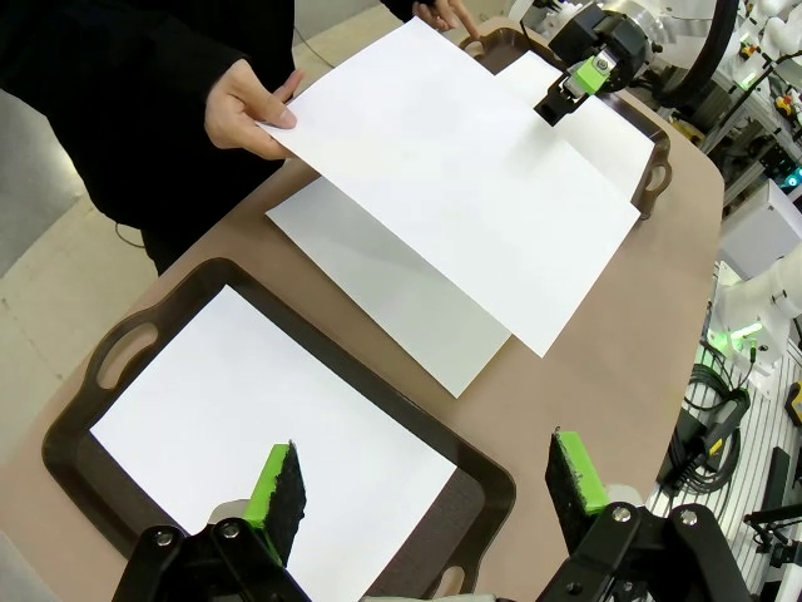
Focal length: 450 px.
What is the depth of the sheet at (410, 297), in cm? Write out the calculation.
Actual size ~ 28.9 cm
Opposite edges: (296, 193), (483, 365)
Size in pixels = sqrt((483 - 296)**2 + (365 - 193)**2) = 254 px
Distance from the camera = focal length * actual size / size in pixels = 450 * 28.9 / 254 = 51.2 cm
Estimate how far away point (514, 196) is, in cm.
36.0
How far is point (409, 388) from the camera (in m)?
0.45
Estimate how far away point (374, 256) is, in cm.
49.9
